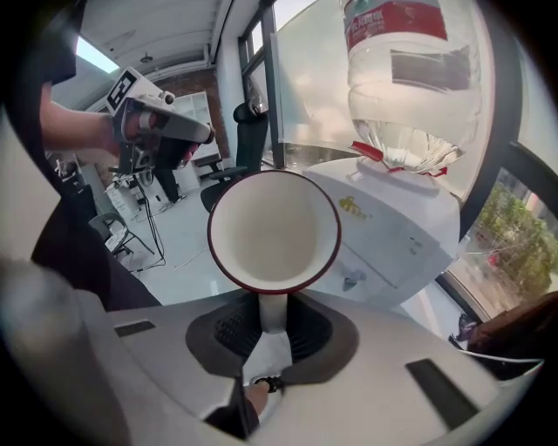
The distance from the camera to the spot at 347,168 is 230 millimeters.
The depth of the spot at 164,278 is 980 millimeters.
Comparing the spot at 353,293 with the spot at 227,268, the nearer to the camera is the spot at 227,268.
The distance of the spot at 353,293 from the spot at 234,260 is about 320 millimeters.
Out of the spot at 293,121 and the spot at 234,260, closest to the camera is the spot at 234,260.
